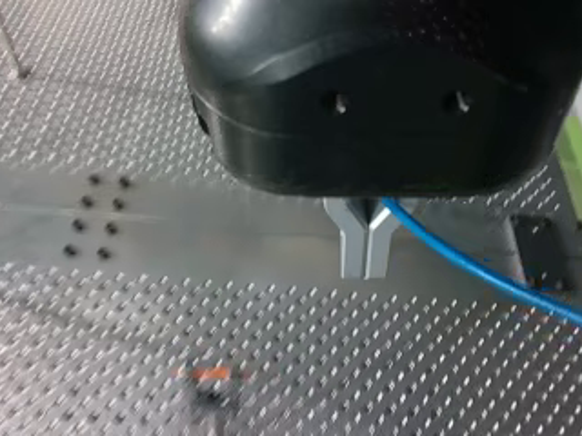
depth of the point at column 531, row 306
About 0.541 meters from the camera.
Which one's further back, the point at column 57, row 118 or the point at column 50, row 267?
The farther one is the point at column 57, row 118.
What depth does the camera see the point at column 93, row 416 at?
Estimated at 0.443 meters.
The point at column 62, row 356 is how far from the point at column 581, row 149?
Estimated: 0.634 meters.
